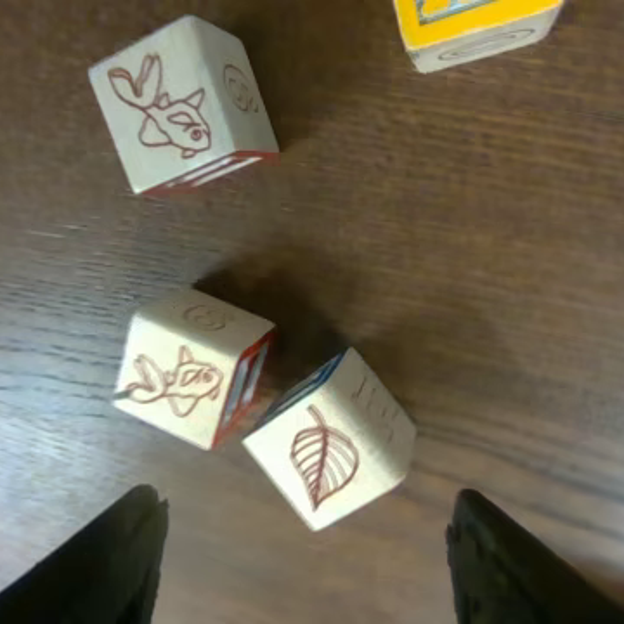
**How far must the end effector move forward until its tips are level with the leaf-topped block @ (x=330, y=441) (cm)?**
4.0

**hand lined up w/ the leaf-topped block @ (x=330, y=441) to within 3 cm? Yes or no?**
Yes

